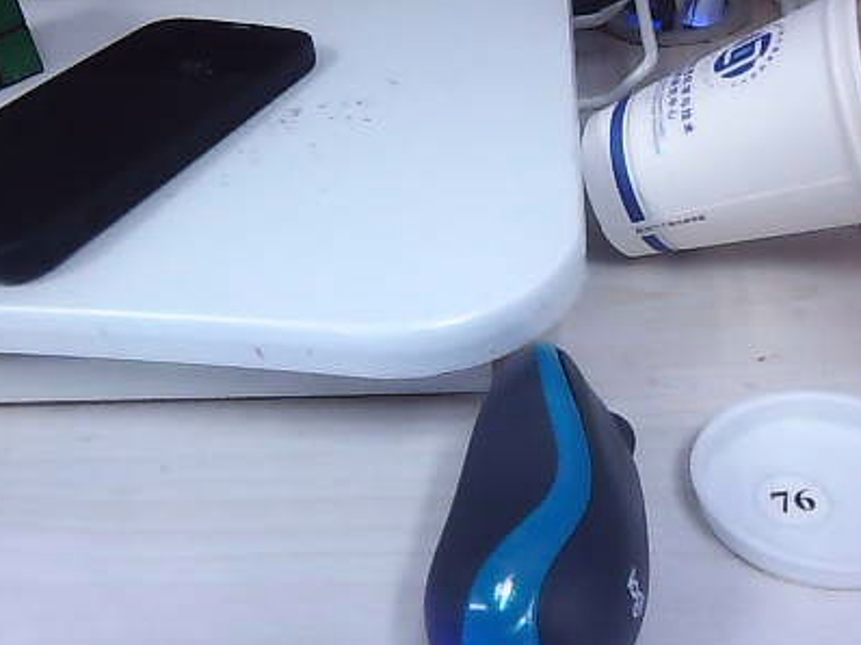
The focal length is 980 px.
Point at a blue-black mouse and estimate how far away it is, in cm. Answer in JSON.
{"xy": [544, 550], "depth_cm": 20.0}
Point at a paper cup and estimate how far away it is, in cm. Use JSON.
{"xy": [749, 117], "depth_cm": 29.4}
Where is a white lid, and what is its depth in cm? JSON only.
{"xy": [829, 490], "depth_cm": 27.3}
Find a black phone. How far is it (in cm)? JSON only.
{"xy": [81, 137], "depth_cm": 32.8}
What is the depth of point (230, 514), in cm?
28.7
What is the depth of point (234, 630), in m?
0.257
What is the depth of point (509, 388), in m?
0.236
